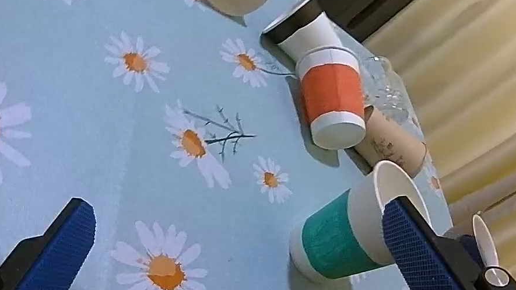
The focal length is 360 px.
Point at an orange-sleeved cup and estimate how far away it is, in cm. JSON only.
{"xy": [328, 73], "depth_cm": 36.2}
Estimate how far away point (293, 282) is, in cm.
24.2
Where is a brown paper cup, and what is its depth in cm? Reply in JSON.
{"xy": [386, 139], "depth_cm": 38.0}
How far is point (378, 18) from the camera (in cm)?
132.3
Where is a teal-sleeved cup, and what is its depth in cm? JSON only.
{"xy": [338, 241], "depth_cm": 22.4}
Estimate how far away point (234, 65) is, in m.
0.351
